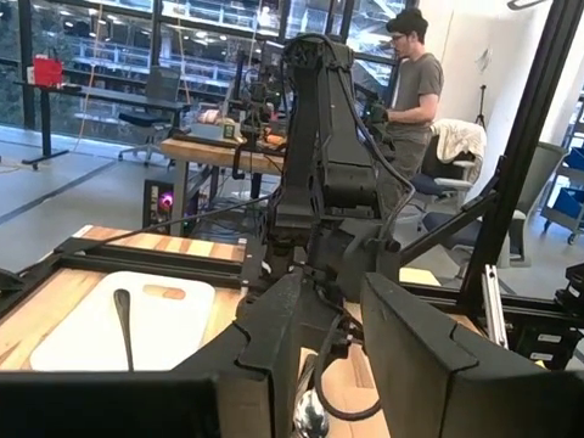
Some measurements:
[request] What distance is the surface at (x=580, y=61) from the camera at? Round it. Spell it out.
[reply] three hundred seventy-nine centimetres
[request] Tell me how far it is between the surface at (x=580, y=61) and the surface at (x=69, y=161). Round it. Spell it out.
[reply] five hundred twenty-five centimetres
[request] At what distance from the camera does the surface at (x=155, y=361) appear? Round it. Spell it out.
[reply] forty-eight centimetres
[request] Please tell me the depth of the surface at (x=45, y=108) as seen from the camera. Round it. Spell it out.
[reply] four hundred three centimetres
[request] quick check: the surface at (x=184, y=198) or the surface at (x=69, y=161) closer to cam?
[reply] the surface at (x=184, y=198)
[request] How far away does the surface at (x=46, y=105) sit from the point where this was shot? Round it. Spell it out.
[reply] four hundred four centimetres
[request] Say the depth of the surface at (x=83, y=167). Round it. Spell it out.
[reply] four hundred three centimetres
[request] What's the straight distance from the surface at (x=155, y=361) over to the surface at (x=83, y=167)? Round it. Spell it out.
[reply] four hundred eleven centimetres
